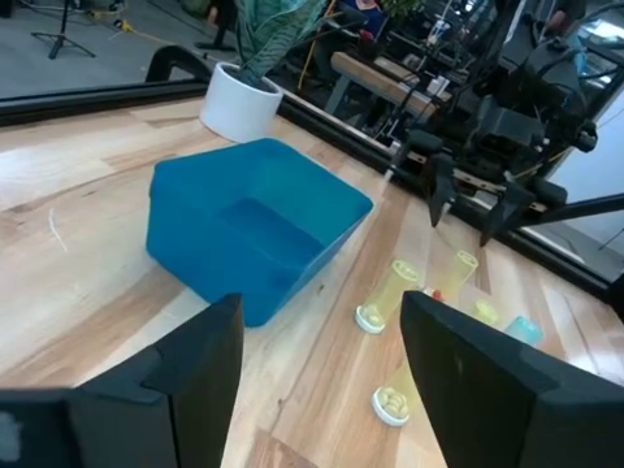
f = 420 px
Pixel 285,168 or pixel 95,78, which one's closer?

pixel 285,168

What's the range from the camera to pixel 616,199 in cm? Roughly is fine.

65 cm

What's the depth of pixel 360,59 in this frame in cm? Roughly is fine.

207 cm

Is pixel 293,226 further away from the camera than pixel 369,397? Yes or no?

yes

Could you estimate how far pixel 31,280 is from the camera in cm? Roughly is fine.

24 cm

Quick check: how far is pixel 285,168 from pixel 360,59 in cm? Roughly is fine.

184 cm

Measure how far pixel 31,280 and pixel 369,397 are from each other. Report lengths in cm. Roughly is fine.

23 cm

